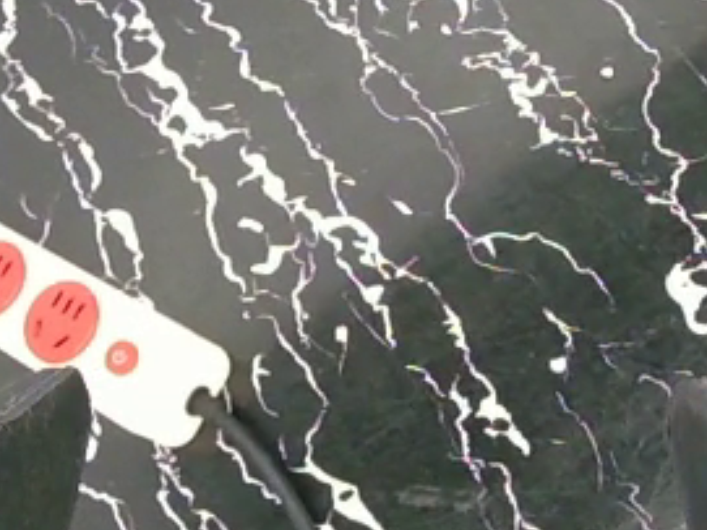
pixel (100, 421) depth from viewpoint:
443 millimeters
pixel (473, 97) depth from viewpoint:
437 millimeters
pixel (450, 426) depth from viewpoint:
394 millimeters
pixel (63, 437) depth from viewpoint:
143 millimeters
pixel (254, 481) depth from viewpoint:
413 millimeters
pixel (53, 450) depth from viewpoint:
137 millimeters
